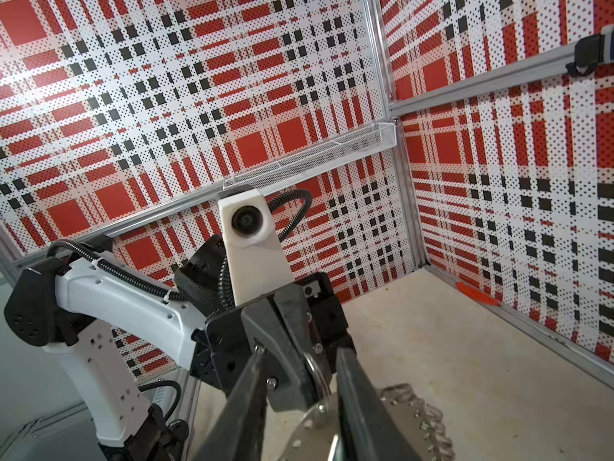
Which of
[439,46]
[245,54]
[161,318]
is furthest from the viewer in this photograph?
[245,54]

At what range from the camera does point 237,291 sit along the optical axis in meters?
0.190

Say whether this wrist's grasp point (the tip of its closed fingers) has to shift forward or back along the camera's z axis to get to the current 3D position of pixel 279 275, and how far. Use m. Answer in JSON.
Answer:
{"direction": "forward", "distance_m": 0.103}

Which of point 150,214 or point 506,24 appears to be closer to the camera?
point 506,24

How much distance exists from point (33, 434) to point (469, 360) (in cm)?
113.7

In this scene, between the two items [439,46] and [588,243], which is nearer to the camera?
[588,243]

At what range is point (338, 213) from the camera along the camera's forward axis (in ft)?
2.581

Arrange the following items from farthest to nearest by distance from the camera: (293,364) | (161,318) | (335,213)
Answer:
(335,213) > (161,318) > (293,364)

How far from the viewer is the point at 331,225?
0.791 metres

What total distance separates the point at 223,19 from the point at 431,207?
0.705 m

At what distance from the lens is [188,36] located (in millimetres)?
594

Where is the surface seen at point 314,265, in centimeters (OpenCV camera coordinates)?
(2.2, 10.2, 81.0)

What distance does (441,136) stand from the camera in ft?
2.027

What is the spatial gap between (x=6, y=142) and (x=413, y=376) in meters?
0.995

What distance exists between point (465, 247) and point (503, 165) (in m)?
0.247

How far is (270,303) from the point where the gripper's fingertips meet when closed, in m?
0.080

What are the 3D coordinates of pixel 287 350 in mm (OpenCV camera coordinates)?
(-10, 59, 137)

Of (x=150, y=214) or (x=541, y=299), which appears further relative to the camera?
(x=150, y=214)

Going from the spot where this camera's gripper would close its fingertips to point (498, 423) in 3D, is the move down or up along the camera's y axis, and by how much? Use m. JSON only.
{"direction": "down", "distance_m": 0.228}

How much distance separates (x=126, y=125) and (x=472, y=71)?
0.756 meters

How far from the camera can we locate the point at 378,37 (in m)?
0.670

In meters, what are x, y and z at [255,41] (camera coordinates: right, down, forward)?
(-0.128, -0.439, 0.629)

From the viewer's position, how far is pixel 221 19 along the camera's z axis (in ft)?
1.972

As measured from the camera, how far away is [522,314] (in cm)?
59.0

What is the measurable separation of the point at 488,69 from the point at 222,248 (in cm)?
53.2

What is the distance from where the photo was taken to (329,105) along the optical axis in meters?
0.707

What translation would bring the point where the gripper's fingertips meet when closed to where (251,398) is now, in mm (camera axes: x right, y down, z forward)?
(-12, -5, -23)
